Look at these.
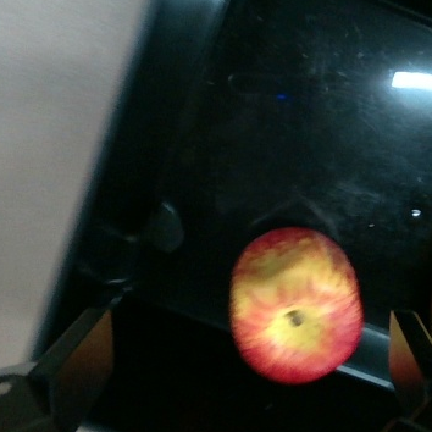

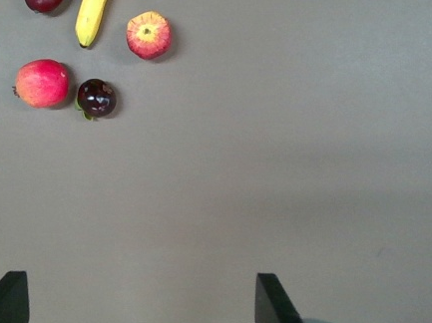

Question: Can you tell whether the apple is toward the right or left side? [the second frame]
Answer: Left.

